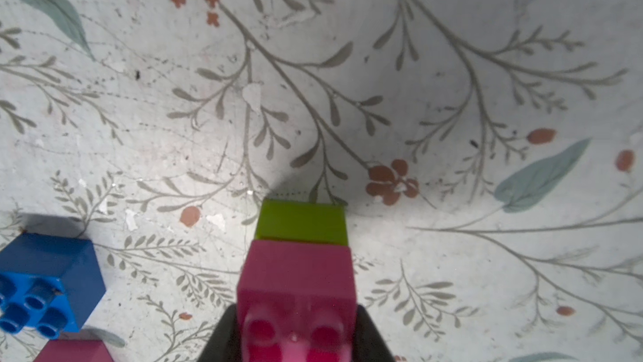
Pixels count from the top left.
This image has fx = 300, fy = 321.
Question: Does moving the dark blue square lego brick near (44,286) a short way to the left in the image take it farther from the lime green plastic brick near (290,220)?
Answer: yes

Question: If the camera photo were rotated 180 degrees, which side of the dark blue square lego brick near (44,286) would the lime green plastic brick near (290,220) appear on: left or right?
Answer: left

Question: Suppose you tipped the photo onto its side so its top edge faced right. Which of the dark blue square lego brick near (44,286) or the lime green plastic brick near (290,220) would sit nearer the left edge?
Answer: the dark blue square lego brick

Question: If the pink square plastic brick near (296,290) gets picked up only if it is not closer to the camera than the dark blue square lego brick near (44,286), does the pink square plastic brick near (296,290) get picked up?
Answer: no

